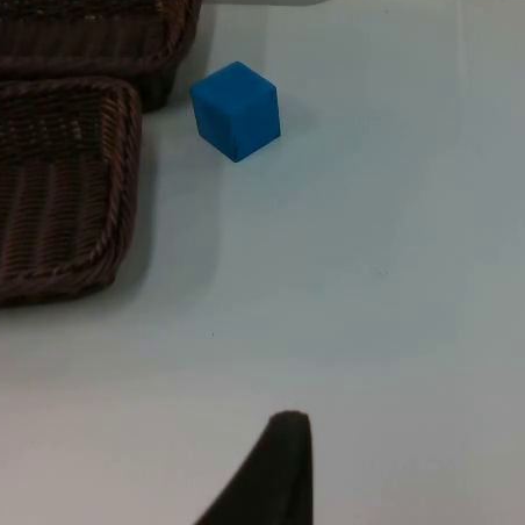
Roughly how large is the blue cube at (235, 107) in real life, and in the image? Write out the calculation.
Physical size ≈ 6.8 cm
Edges: (215, 71), (259, 148)
Size in the image = √((259 - 215)² + (148 - 71)²) = 89 px
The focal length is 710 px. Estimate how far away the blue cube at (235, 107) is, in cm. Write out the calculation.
Distance = focal length · physical size / size in the image = 710 · 6.8 / 89 = 54.2 cm
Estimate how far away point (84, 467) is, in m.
0.406
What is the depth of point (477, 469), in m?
0.402
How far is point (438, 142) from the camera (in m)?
0.584
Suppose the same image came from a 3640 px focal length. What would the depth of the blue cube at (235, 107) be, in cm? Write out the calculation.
Distance = focal length · physical size / size in the image = 3640 · 6.8 / 89 = 278.1 cm
